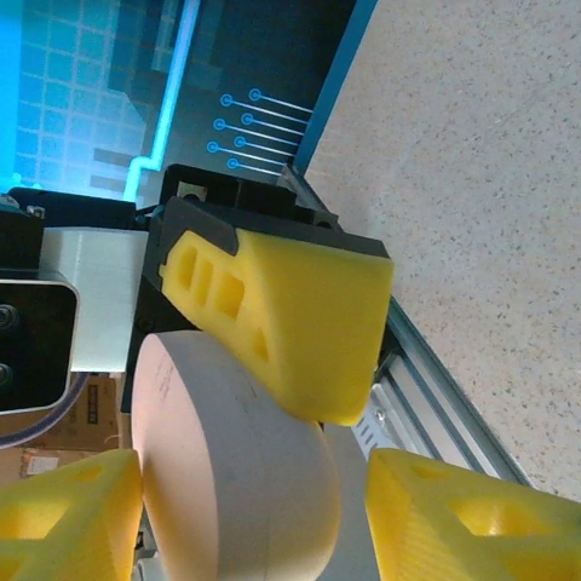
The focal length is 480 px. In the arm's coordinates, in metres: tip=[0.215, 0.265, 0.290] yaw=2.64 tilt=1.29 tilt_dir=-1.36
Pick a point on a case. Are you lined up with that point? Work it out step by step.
Case: at (245, 473)
Going straight down, the gripper lands at: (253, 471)
Error right in the picture: about 0.020 m
Error up in the picture: about -0.001 m
Picture right, in the arm's axes = (cos(yaw), sin(yaw)) = (cos(2.64), sin(2.64)) = (-0.877, 0.481)
Picture up, in the arm's axes = (-sin(yaw), cos(yaw)) = (-0.481, -0.877)
Move = error right * picture right + error up * picture up = 0.020 * (-0.877, 0.481) + (-0.001) * (-0.481, -0.877) = (-0.017, 0.010) m
Goal = tip + move = (0.215, 0.265) + (-0.017, 0.010) = (0.198, 0.275) m
Distance to move = sqrt((-0.017)^2 + 0.010^2) = 0.01972 m
Lined up (within 0.02 m)? 0.01972 < 0.02, so yes
